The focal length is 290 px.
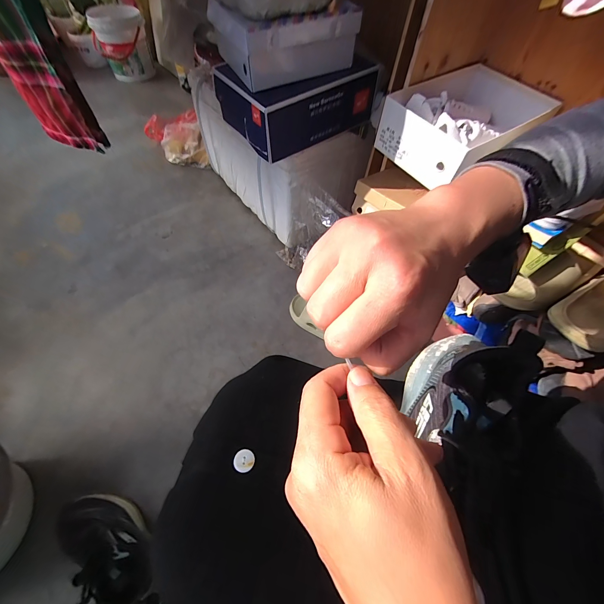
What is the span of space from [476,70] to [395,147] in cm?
27.1

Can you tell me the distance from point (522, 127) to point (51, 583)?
3.965 ft

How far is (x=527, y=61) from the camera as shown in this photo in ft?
1.84

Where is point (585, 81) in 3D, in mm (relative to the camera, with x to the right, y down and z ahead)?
(516, -402, 519)

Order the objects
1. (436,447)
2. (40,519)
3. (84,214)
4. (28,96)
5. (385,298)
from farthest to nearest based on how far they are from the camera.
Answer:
(84,214)
(40,519)
(28,96)
(436,447)
(385,298)

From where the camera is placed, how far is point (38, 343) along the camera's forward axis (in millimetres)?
730

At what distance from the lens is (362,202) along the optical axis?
2.303ft

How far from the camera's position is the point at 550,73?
0.55 meters

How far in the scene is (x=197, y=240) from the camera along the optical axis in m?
0.99

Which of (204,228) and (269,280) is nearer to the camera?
(269,280)

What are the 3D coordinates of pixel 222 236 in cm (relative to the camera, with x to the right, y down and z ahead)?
(-28.0, -23.1, 100.1)

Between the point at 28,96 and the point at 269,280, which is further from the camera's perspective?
the point at 269,280

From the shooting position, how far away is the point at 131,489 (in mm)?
596

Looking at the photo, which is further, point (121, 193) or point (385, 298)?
point (121, 193)

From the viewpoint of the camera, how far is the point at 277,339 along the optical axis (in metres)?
0.82

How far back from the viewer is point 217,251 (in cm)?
96.7

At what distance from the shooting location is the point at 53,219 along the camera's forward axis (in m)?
0.97

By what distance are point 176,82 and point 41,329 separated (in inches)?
55.45

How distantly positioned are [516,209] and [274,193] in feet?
2.30

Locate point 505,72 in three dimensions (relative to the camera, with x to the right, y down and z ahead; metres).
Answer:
(0.428, -0.482, 0.600)

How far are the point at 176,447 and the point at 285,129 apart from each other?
2.435 feet

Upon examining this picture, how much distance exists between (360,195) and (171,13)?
604 mm

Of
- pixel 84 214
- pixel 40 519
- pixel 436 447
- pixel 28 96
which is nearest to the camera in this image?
pixel 436 447
